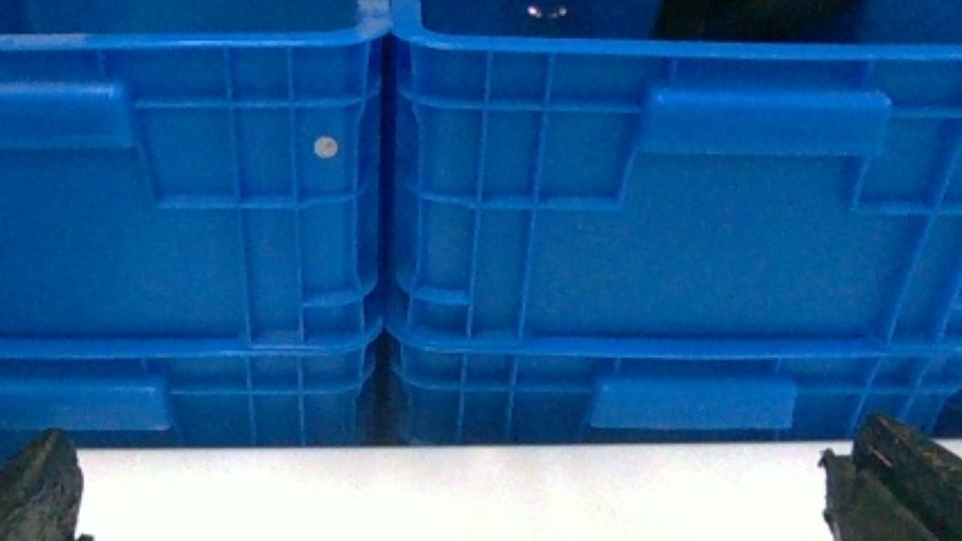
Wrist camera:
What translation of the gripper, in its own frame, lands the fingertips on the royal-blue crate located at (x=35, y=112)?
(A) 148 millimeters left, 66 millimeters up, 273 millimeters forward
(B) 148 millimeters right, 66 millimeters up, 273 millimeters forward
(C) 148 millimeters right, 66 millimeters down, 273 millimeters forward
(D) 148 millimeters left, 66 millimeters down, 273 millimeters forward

(D)

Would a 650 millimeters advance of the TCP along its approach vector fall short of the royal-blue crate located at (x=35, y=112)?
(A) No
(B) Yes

(A)

